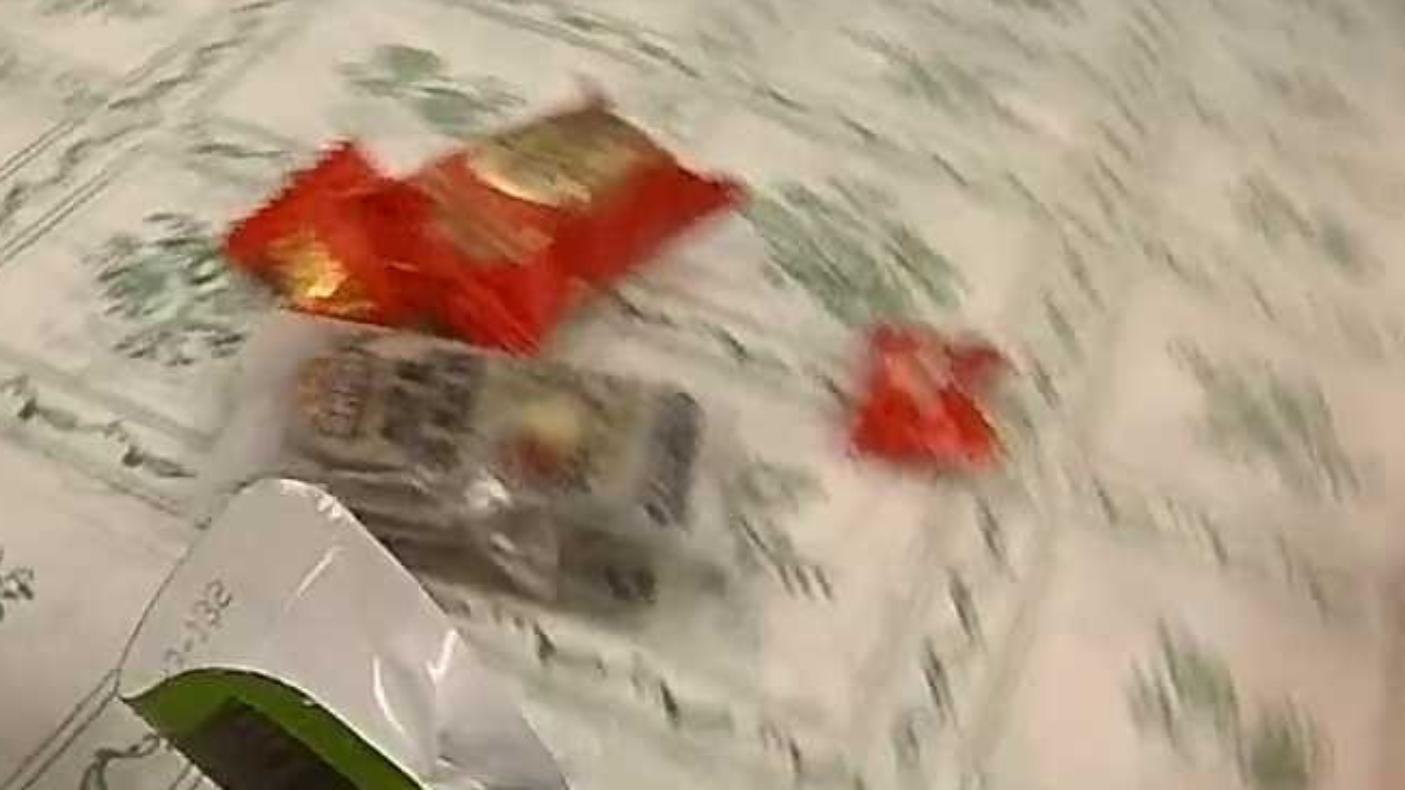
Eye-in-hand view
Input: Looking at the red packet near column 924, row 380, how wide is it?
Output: 24mm
